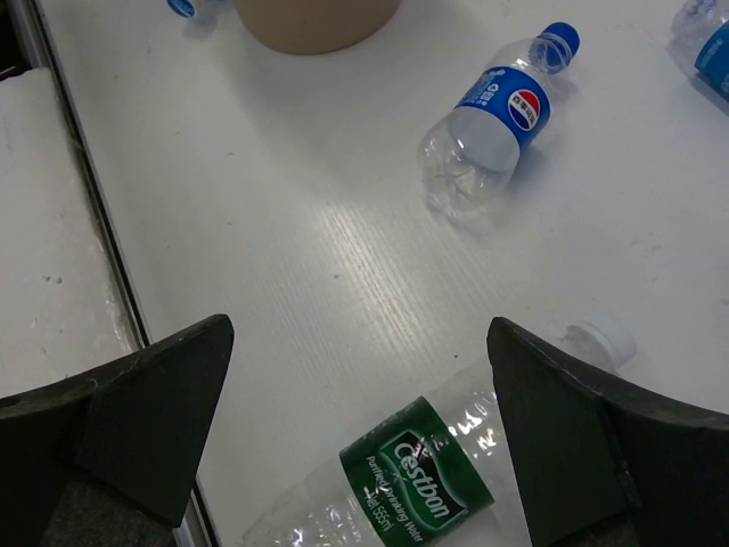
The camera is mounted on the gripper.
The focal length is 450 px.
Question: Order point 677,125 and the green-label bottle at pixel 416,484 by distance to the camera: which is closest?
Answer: The green-label bottle at pixel 416,484

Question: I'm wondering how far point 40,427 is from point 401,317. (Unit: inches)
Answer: 9.6 inches

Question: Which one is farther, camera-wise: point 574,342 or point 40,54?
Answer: Point 40,54

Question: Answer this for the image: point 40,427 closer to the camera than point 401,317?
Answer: Yes

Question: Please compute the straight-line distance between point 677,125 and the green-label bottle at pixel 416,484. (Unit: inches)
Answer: 12.5 inches

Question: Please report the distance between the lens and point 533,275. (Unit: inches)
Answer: 11.8 inches

